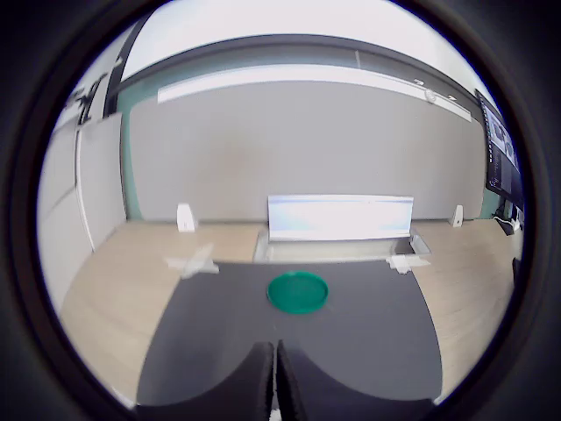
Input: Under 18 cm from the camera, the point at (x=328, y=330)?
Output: No.
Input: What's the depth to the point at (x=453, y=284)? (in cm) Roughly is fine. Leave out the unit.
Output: 31
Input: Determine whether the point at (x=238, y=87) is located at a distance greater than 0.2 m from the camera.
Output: Yes.
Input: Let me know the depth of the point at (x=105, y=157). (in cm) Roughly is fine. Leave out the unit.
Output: 43
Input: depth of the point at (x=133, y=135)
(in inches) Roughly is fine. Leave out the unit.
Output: 17
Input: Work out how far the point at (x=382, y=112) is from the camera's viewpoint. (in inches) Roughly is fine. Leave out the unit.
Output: 16
